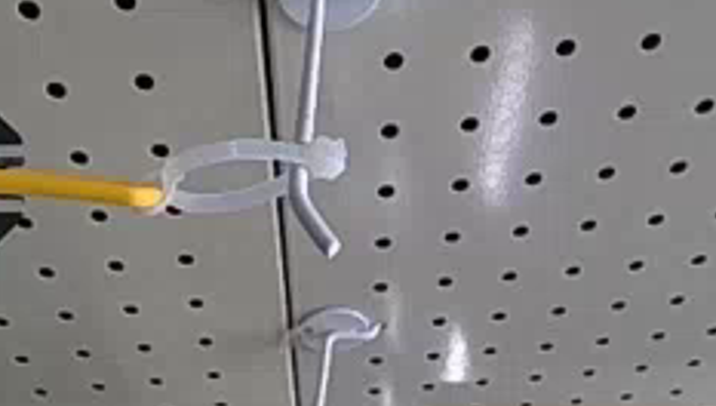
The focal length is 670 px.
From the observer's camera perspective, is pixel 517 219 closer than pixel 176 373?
Yes

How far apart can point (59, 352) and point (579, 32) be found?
0.26m

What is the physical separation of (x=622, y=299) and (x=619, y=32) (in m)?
0.15

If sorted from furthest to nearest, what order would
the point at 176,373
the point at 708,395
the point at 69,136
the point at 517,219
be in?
1. the point at 708,395
2. the point at 176,373
3. the point at 517,219
4. the point at 69,136

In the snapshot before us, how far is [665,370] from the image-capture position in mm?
383

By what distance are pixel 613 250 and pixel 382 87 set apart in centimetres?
14.2

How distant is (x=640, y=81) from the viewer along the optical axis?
0.796ft

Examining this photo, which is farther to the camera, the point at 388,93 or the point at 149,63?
the point at 388,93

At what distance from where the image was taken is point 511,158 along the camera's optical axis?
0.26 metres

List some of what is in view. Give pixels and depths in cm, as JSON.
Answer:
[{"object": "metal hook", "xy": [308, 90], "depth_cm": 16.6}]

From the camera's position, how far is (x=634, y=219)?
29.3 centimetres

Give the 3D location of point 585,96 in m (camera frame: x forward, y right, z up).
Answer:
(0.243, 0.080, 0.038)

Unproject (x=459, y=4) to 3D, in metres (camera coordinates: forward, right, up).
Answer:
(0.211, 0.031, 0.062)

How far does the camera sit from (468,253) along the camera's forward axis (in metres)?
0.29

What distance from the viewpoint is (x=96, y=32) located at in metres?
0.20

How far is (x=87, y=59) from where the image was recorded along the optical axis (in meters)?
0.20

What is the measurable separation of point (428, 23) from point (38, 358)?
23.4 cm

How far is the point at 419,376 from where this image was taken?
0.35 m
